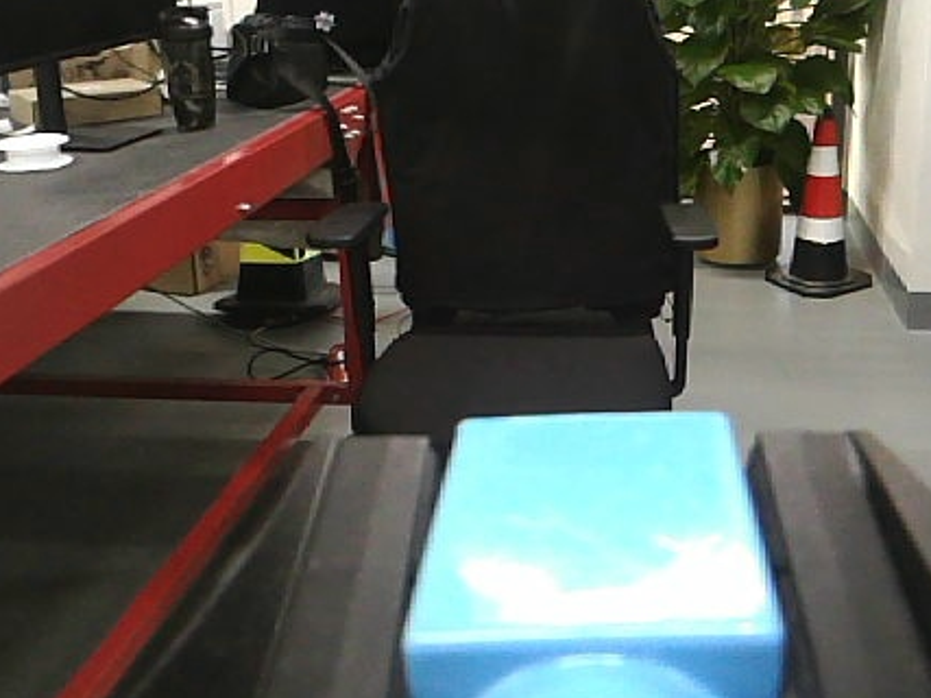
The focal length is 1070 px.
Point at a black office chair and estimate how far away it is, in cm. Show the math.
Location: (524, 166)
Opposite edges: (387, 167), (677, 187)
Span in pixels = sqrt((677 - 387)^2 + (187 - 167)^2) = 291 px
Physical span: about 50.7 cm
Depth = focal length * physical span / span in pixels = 1070 * 50.7 / 291 = 186.4 cm
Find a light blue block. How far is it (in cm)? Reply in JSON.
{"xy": [596, 572], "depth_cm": 8.4}
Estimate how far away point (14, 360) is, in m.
1.086
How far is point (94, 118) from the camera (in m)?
1.897
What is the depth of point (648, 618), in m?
0.079
